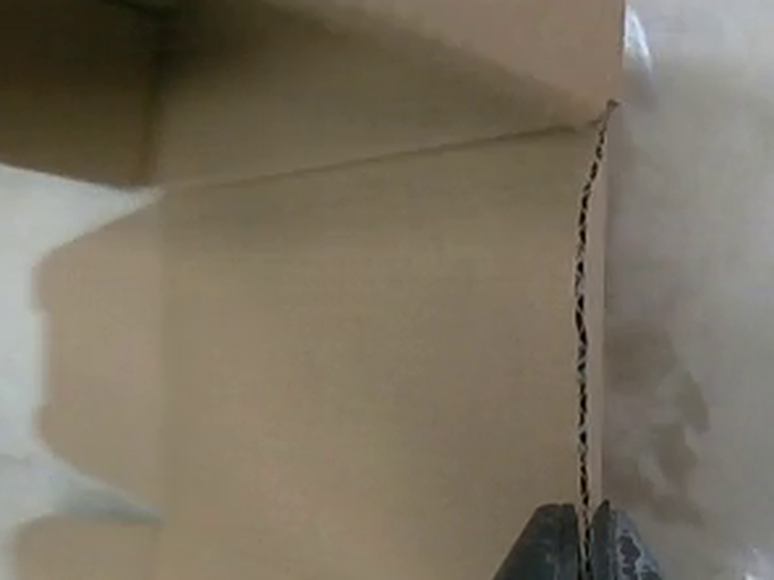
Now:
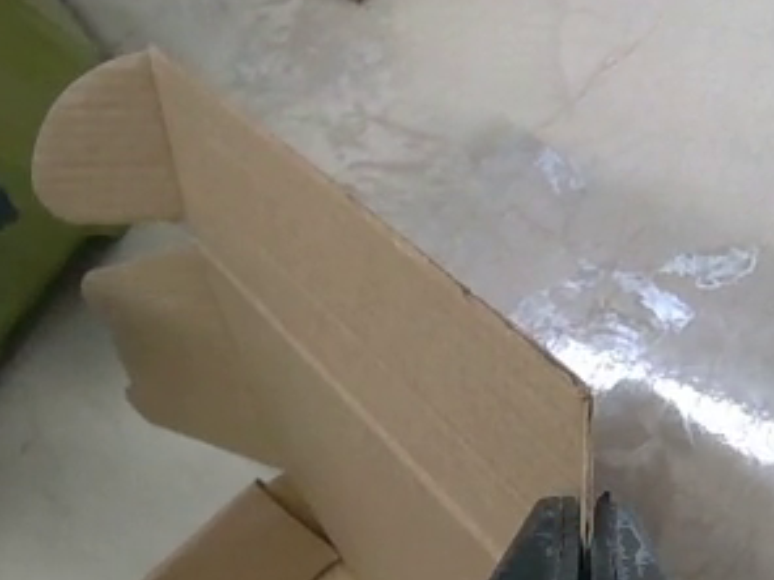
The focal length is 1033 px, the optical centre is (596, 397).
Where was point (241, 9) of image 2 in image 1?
out of view
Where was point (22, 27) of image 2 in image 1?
out of view
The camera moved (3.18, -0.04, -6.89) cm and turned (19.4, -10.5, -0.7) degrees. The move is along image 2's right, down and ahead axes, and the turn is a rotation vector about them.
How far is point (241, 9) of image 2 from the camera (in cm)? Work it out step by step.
In image 1: out of view, so can't triangulate
Depth ≈ 47.2 cm
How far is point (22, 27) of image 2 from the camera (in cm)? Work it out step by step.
In image 1: out of view, so can't triangulate
Depth ≈ 40.5 cm
